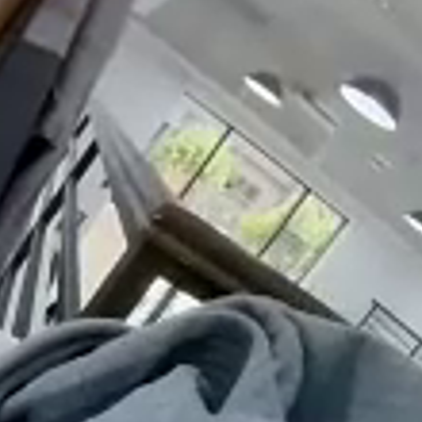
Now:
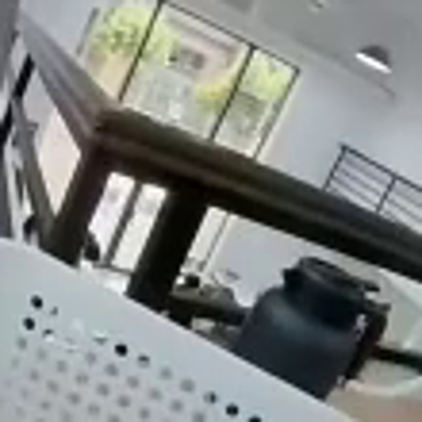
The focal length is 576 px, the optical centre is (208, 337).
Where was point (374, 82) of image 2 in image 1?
[417, 247]
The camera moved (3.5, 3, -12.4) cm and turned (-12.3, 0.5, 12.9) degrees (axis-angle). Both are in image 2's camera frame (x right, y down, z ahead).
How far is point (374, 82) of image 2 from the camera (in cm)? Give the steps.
Match in image 1: (417, 247)
Lens distortion: too large to triangulate
Depth ≈ 579.3 cm
